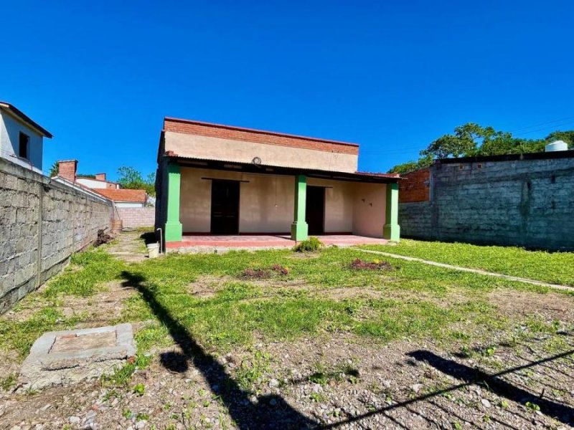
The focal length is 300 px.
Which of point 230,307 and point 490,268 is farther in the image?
point 490,268

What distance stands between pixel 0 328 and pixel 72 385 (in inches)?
64.6

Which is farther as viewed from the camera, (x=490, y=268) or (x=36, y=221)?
(x=490, y=268)

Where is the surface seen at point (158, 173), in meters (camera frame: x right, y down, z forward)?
(-6.43, -2.11, 15.26)

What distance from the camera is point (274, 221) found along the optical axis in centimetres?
1323

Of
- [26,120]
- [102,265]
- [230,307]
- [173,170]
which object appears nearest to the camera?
[230,307]

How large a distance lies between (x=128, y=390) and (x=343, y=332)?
2071 millimetres

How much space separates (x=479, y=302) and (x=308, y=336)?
2.92 metres

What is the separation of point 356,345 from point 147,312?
259 centimetres

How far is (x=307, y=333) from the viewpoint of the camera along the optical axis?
3244 millimetres

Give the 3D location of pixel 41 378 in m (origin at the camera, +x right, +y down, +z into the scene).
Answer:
(-1.88, 1.25, 2.32)

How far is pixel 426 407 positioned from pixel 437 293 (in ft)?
10.4

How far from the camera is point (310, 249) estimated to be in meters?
9.77

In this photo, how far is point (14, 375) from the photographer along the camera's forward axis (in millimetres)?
2373

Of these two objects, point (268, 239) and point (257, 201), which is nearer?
point (268, 239)

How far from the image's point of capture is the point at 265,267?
682 cm

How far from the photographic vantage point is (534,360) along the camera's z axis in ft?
9.07

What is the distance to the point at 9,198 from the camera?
3775 millimetres

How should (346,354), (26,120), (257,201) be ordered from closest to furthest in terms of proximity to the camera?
(346,354)
(257,201)
(26,120)

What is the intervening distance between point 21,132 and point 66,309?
16731 millimetres

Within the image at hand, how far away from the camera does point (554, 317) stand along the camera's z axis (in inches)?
152

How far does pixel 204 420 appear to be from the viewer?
1.94 m

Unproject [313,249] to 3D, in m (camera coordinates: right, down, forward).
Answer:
(0.87, 1.12, 9.79)
